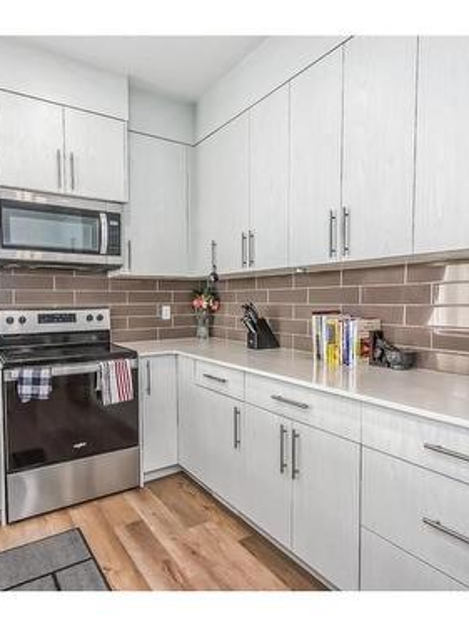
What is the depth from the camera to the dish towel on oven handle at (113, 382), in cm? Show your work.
Opposite edges: (116, 359), (116, 404)
Actual span across the line of sight ≈ 25.1 cm
Span in the image = 404 - 359 = 45 px
Focal length ≈ 390 px
Distance = focal length · actual span / span in the image = 390 · 25.1 / 45 = 217.5 cm
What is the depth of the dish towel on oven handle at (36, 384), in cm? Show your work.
Opposite edges: (16, 385), (52, 385)
Actual span across the line of sight ≈ 18.1 cm
Span in the image = 52 - 16 = 36 px
Distance = focal length · actual span / span in the image = 390 · 18.1 / 36 = 196.1 cm
